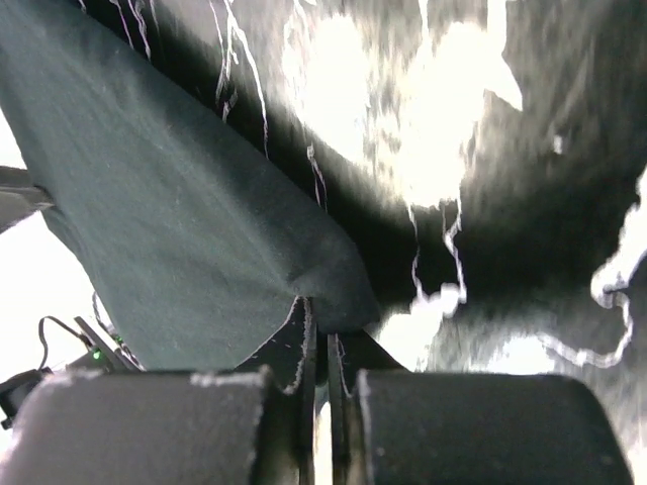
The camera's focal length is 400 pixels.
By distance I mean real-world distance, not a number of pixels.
The spot at 455,289 and the spot at 548,144 are 4.8 cm apart.
The spot at 427,208 and the spot at 320,22 are 5.5 cm apart.
The spot at 118,138 and the spot at 232,231 are 8.1 cm apart.
Looking through the camera, the spot at 548,144 is about 8.0 cm away.
